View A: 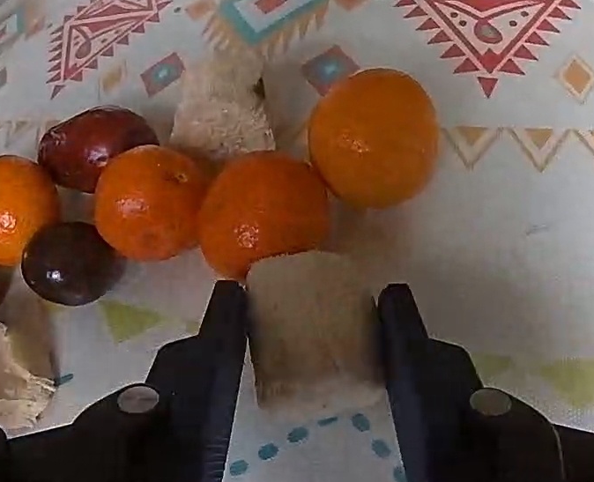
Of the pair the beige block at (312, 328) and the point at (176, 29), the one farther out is the point at (176, 29).
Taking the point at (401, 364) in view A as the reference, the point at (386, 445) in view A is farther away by 0.9 inches.
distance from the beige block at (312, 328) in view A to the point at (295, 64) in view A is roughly 4.6 inches
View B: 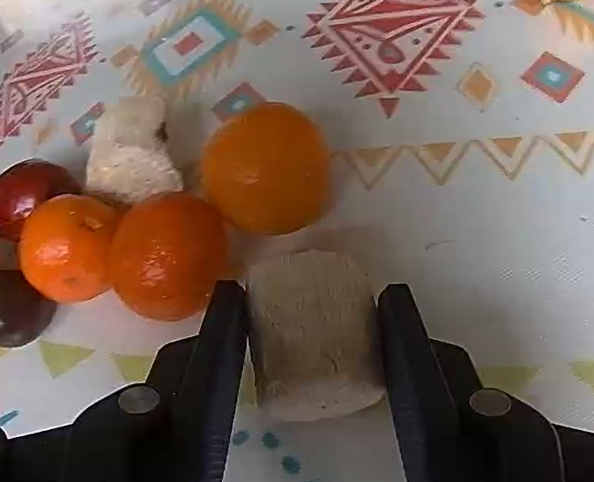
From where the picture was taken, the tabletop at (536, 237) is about 5.3 inches away.
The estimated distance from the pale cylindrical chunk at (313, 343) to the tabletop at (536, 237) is 2.7 inches.
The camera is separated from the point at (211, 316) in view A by 4.2 inches.
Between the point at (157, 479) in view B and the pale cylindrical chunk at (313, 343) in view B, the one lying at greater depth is the pale cylindrical chunk at (313, 343) in view B.
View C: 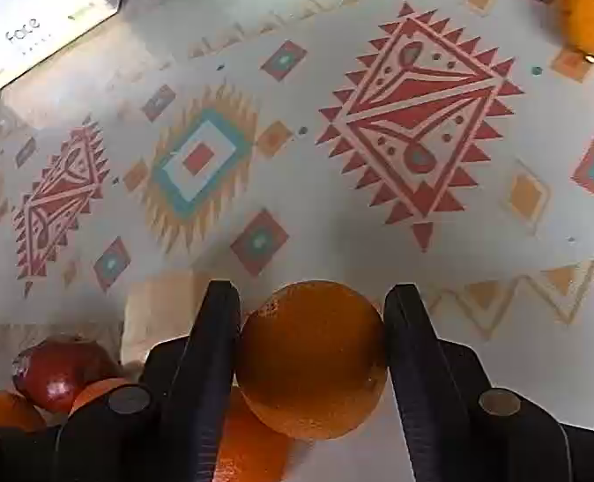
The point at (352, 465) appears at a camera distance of 5.2 inches.
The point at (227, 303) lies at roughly 4.5 inches from the camera.
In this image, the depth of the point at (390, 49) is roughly 7.8 inches.
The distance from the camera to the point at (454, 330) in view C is 5.4 inches.
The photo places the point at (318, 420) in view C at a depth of 4.5 inches.
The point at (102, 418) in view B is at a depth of 3.0 inches.
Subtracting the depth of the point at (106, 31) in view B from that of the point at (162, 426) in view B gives -7.1 inches.
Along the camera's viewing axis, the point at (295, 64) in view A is 7.5 inches out.
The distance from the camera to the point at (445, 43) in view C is 7.3 inches.
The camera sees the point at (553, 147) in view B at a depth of 5.8 inches.
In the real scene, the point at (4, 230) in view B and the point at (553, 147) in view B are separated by 7.1 inches, point to point.
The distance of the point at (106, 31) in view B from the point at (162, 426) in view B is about 9.5 inches.
